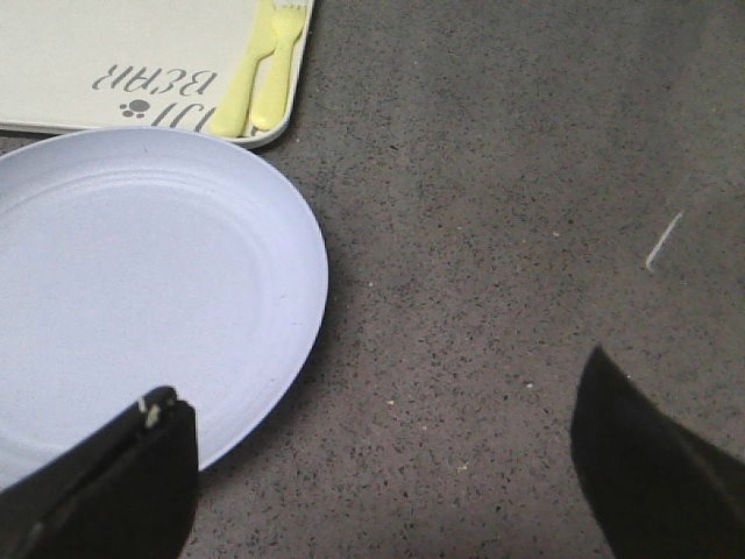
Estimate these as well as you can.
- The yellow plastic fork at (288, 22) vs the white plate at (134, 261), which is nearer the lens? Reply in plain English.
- The white plate is nearer.
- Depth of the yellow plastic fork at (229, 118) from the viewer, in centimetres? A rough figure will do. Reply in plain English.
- Somewhere near 39 cm.
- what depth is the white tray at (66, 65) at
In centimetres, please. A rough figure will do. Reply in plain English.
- The white tray at (66, 65) sits about 42 cm away.
